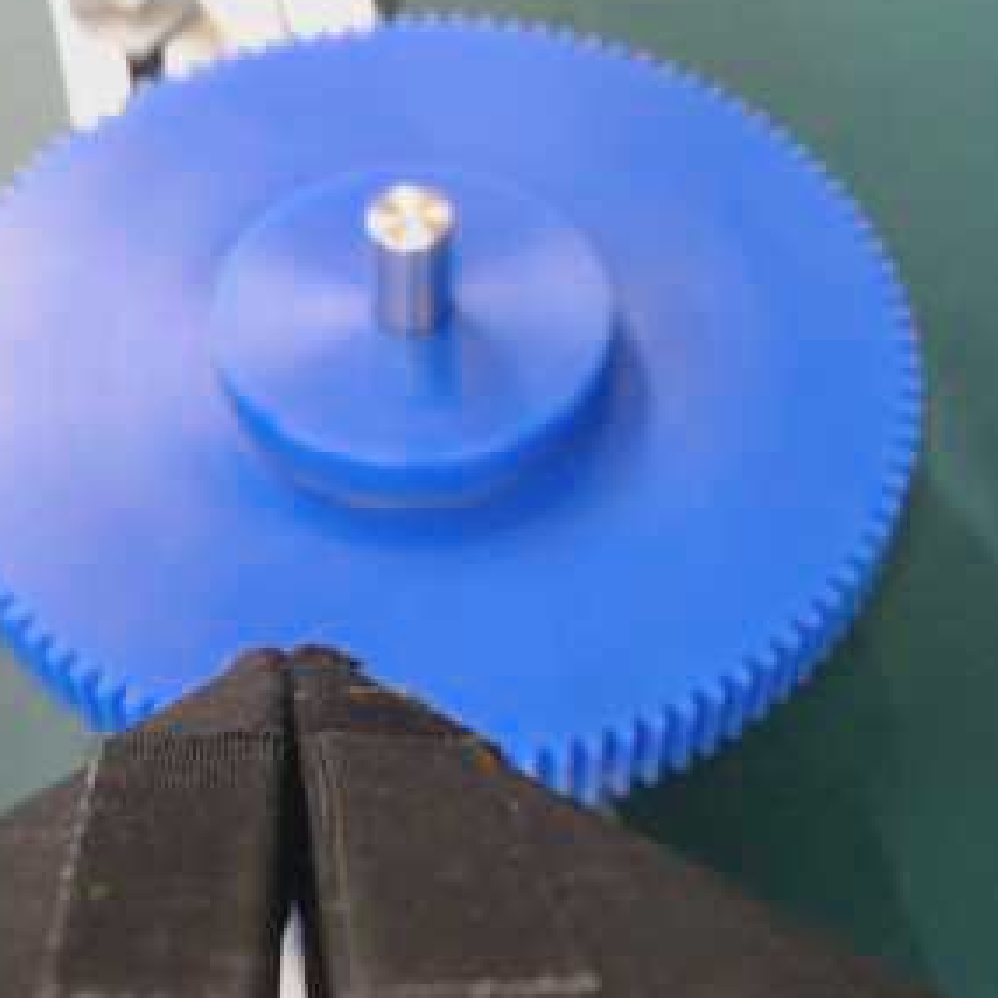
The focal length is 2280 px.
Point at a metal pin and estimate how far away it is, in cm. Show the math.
Position in the image: (407, 257)
Endpoints: (411, 187), (411, 337)
Span in pixels = 337 - 187 = 150 px
True span ~ 2.0 cm
Distance from the camera = focal length * true span / span in pixels = 2280 * 2.0 / 150 = 30.4 cm
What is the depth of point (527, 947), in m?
0.10
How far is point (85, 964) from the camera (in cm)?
10.0
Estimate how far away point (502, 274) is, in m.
0.32
